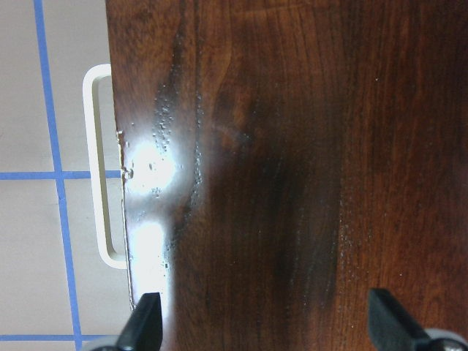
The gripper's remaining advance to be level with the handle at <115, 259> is 0.126 m.
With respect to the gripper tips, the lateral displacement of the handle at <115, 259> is 0.116 m to the left.
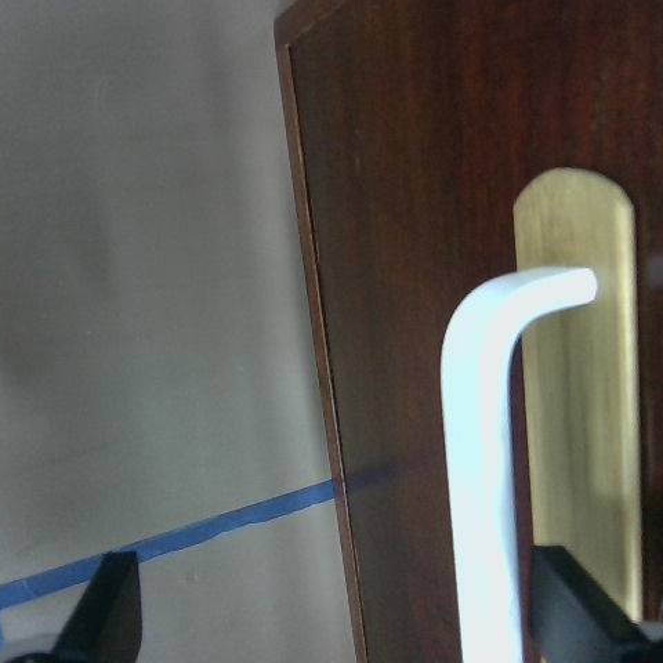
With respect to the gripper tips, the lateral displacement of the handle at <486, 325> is 0.029 m to the right.
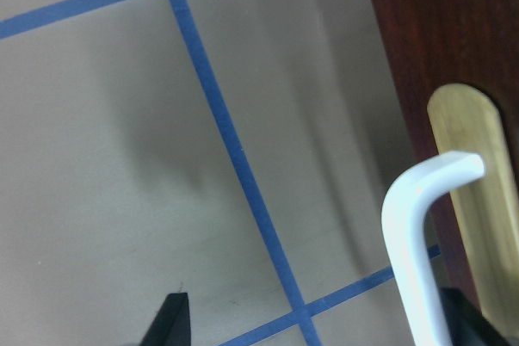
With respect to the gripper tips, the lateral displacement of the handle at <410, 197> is 0.031 m to the right.
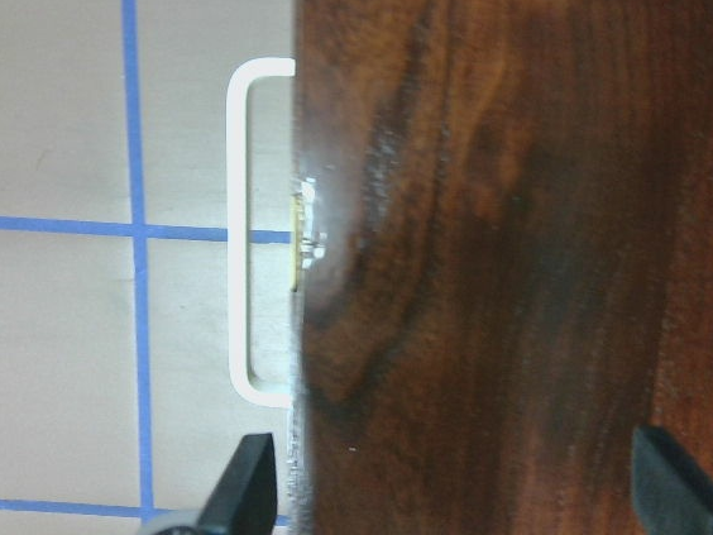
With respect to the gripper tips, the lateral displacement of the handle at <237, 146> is 0.138 m to the left.
